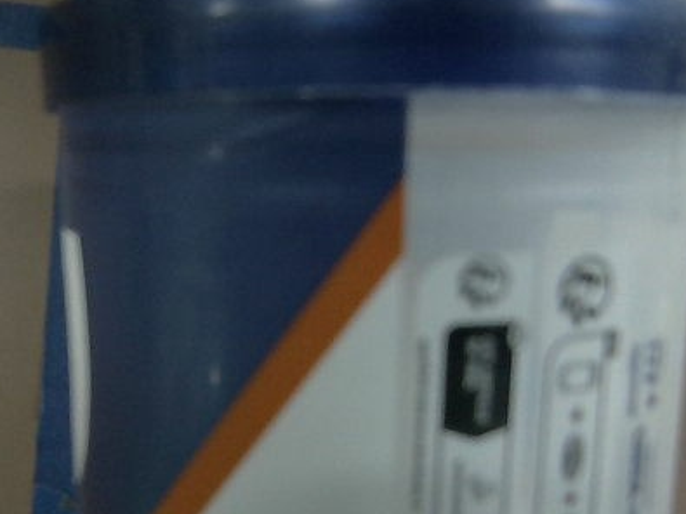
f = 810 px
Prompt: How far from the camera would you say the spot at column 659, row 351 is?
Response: 195 millimeters

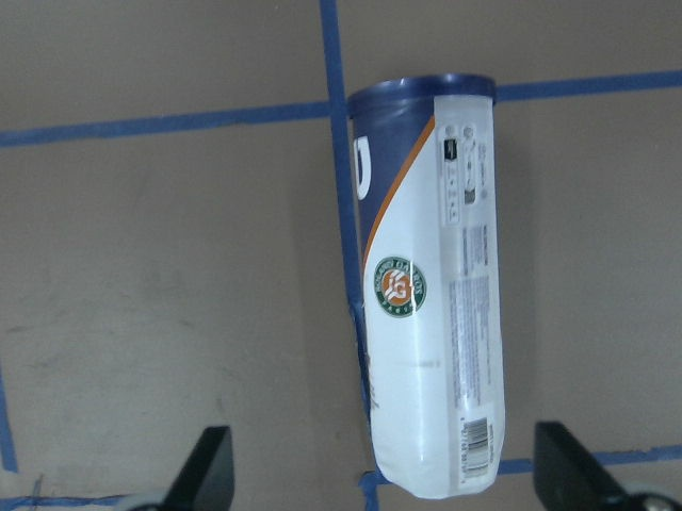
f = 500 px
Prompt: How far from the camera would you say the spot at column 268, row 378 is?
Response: 318 millimeters

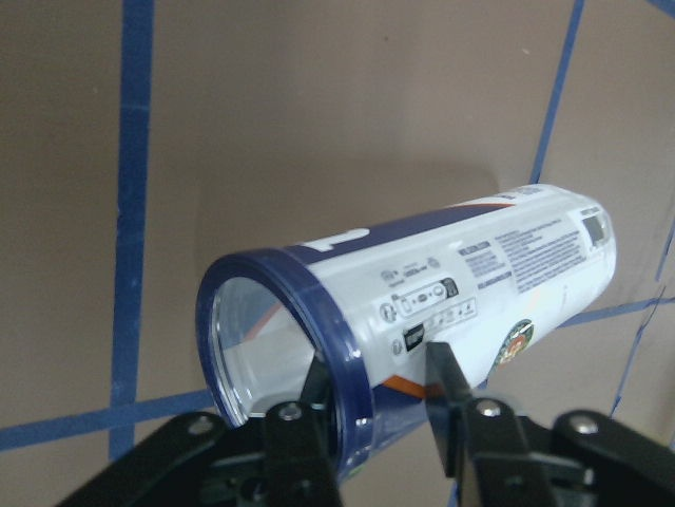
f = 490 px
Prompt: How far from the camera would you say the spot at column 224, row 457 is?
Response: 98 millimeters

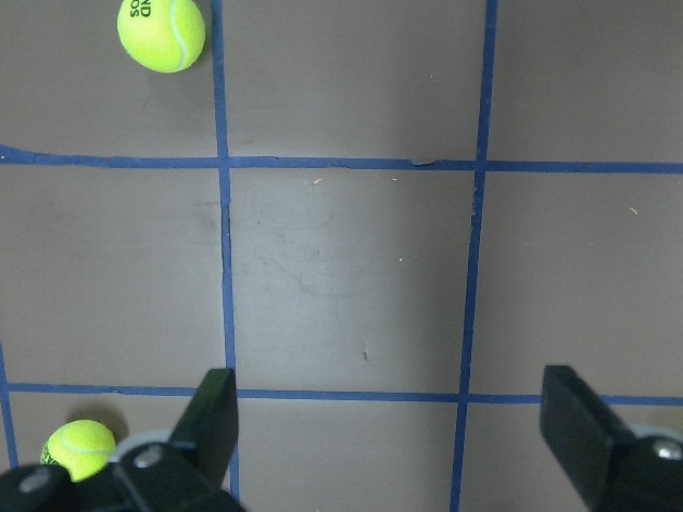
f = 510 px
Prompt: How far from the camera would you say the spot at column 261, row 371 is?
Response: 522 millimeters

